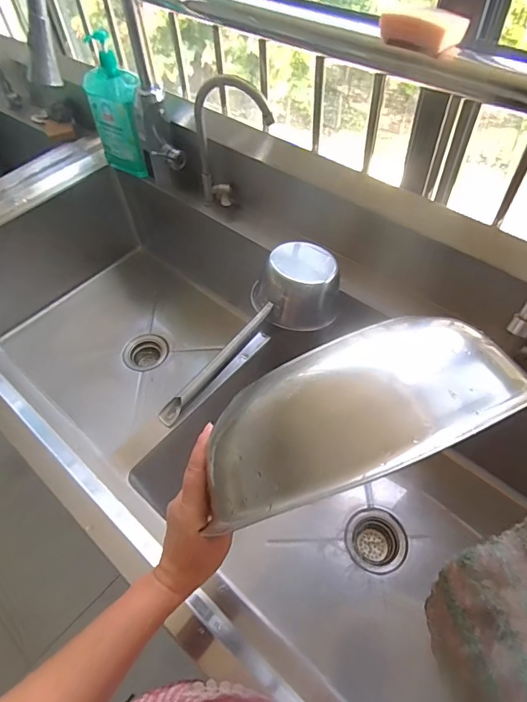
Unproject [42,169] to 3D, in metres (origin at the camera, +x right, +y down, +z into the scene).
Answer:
(-0.554, -0.454, 1.103)

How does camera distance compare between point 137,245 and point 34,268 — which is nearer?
point 34,268

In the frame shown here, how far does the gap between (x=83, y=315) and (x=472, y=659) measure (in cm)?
114.4

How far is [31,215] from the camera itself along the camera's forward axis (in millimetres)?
1016

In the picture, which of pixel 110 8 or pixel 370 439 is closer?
pixel 370 439

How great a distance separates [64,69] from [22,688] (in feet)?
4.838

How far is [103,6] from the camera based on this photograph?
40.01 inches

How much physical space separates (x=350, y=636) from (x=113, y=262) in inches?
44.47

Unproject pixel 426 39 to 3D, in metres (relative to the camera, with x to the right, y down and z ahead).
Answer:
(0.209, -0.398, 0.563)

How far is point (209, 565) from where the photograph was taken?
392 mm

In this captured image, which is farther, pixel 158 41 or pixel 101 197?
pixel 101 197

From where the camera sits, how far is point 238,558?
1.031m

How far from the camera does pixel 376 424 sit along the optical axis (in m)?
0.270

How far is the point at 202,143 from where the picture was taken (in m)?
0.906

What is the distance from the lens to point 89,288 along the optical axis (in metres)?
1.215

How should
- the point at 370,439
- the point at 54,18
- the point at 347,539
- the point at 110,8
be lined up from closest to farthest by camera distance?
1. the point at 370,439
2. the point at 347,539
3. the point at 110,8
4. the point at 54,18

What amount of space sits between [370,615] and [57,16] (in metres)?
1.688

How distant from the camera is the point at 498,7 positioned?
1.946ft

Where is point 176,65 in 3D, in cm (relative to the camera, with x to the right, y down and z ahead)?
(-18.4, -60.2, 93.0)

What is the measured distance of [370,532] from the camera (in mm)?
882

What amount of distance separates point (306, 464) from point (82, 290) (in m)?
1.091

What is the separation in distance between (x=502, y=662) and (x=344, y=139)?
816 mm

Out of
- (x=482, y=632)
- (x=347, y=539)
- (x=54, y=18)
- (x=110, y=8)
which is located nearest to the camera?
(x=482, y=632)
